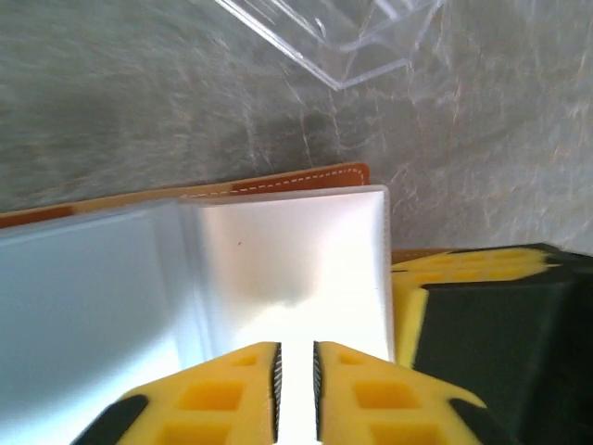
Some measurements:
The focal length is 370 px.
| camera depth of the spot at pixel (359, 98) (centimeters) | 14.0 |
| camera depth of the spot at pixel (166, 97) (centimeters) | 10.4 |
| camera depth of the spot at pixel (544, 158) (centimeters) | 22.4 |
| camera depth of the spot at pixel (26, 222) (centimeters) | 9.2 |
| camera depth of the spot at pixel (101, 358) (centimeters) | 9.8 |
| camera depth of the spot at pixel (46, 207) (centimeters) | 9.4 |
